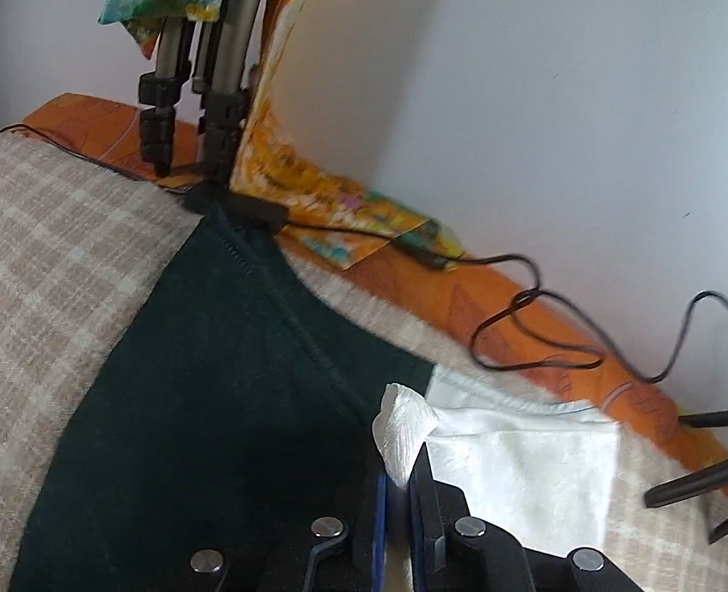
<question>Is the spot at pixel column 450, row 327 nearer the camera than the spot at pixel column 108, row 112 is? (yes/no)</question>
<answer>yes</answer>
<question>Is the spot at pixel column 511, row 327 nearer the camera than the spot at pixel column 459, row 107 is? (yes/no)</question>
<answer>no</answer>
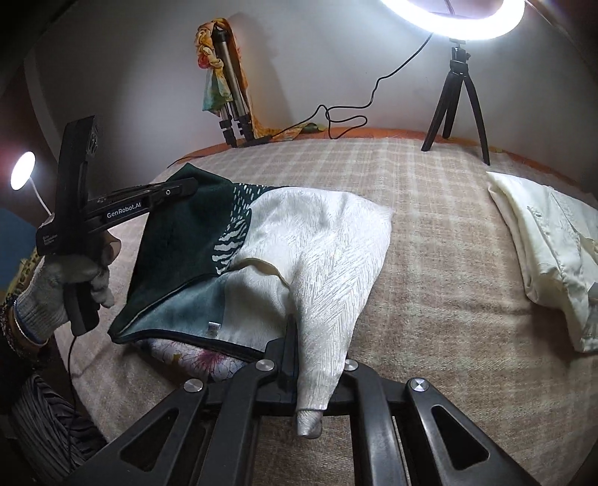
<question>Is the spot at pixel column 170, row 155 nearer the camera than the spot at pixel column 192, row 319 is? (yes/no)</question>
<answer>no</answer>
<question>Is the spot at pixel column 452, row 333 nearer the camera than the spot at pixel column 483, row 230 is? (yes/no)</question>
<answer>yes</answer>
